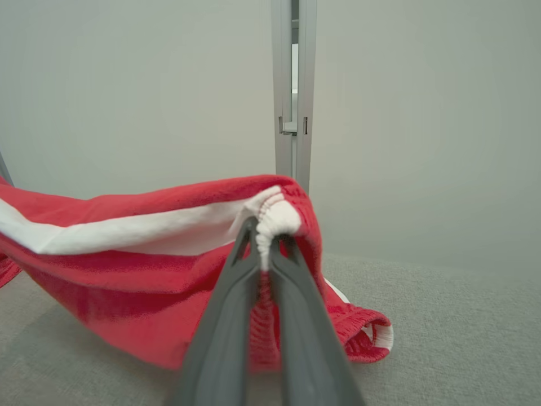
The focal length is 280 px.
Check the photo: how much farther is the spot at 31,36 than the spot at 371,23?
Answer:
0.176 meters
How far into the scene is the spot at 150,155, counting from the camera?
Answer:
0.712 meters
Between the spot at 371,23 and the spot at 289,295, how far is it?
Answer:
0.552 meters
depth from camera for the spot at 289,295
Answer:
0.071 meters
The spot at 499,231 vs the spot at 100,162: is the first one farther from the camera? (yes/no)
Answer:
no
